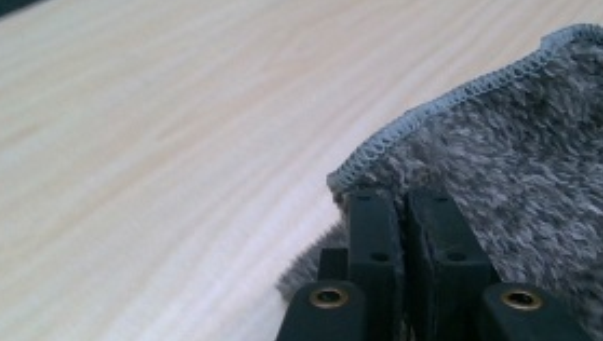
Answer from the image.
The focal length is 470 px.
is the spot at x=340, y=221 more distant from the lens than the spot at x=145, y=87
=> no
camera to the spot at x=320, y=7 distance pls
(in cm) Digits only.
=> 32.4
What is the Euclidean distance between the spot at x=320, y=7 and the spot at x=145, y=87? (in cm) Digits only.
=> 12.5
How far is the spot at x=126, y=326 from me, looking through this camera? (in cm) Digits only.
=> 19.0
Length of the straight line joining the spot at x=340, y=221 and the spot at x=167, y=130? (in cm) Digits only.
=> 11.2
